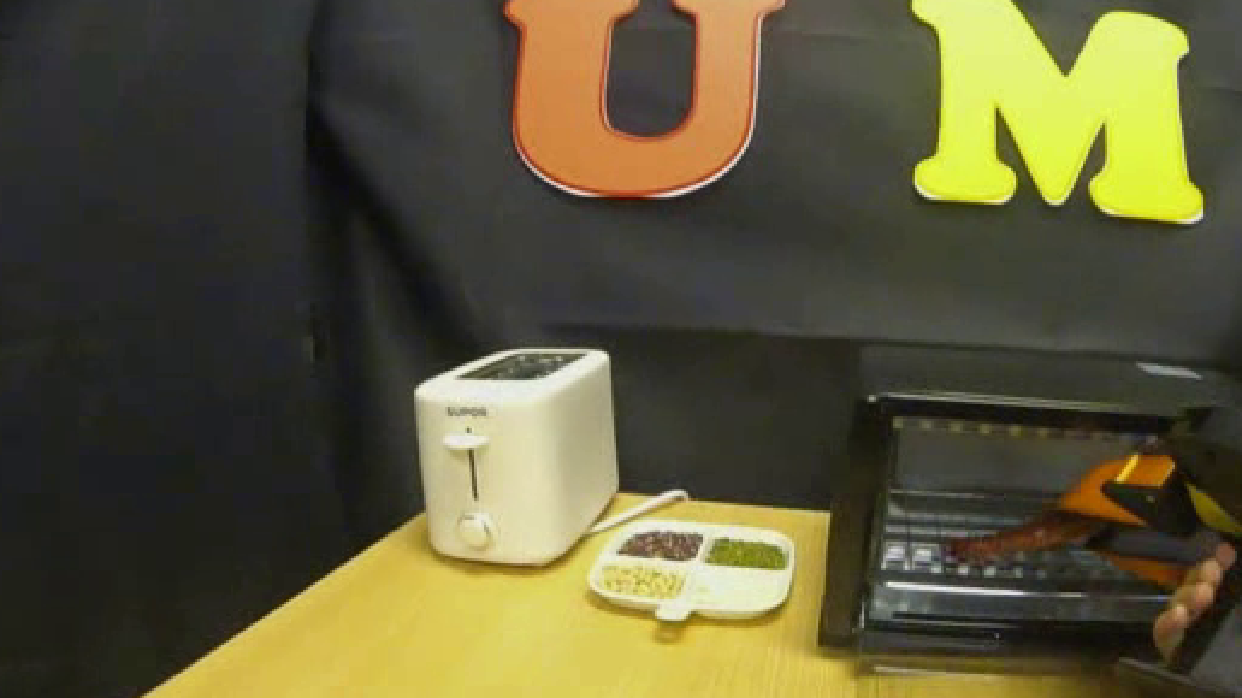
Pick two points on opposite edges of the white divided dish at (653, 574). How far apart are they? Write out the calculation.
Physical size ≈ 15.2 cm
Edges: (588, 571), (793, 571)
Size in the image = 793 − 588 = 205 px
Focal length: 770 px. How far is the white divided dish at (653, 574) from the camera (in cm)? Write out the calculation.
Distance = focal length × physical size ÷ size in the image = 770 × 15.2 ÷ 205 = 57.1 cm
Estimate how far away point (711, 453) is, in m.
0.779
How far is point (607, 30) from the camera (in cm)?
70.3
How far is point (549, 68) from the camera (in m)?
0.709
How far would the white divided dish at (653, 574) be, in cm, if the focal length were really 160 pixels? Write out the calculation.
Distance = focal length × physical size ÷ size in the image = 160 × 15.2 ÷ 205 = 11.9 cm
